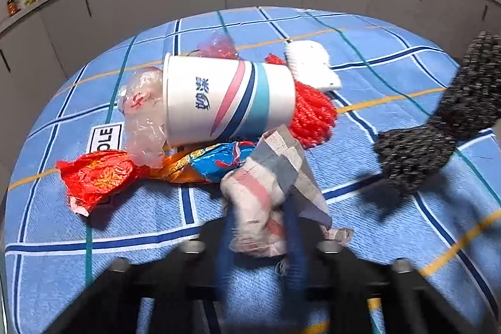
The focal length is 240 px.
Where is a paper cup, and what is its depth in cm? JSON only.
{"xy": [214, 100], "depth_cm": 14.5}
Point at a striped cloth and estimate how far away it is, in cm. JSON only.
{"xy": [454, 231], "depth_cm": 12.2}
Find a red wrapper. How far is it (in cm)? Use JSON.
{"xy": [96, 175], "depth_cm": 13.8}
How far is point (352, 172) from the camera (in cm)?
17.3
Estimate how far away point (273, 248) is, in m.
0.112
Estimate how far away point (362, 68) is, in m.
0.273
